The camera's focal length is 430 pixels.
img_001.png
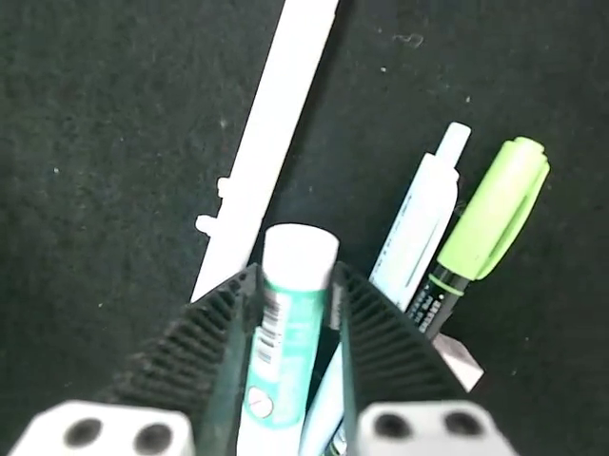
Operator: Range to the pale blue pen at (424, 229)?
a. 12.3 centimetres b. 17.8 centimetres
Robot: a
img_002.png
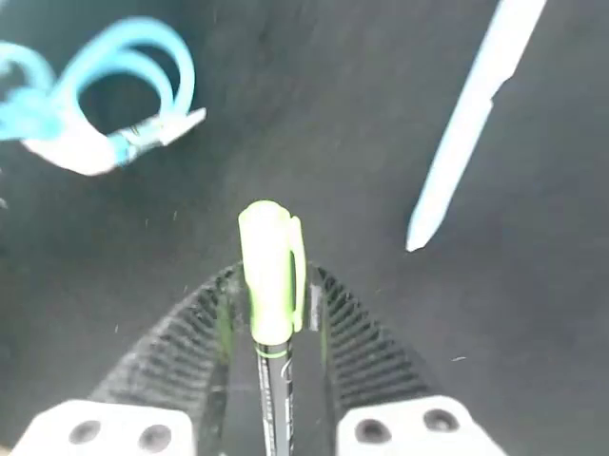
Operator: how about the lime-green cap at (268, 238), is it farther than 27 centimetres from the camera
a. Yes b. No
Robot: b
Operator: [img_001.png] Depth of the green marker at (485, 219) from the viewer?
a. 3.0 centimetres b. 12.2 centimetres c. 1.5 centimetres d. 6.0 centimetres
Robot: b
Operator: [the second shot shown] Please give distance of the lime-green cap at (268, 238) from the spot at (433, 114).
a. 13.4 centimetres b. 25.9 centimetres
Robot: a
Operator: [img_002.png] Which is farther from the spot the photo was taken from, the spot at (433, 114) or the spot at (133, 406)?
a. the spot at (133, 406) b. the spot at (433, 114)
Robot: b
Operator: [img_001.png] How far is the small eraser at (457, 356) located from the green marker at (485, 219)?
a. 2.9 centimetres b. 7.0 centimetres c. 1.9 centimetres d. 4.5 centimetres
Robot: d
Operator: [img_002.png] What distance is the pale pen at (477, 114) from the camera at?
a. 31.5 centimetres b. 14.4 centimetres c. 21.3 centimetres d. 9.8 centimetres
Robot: c
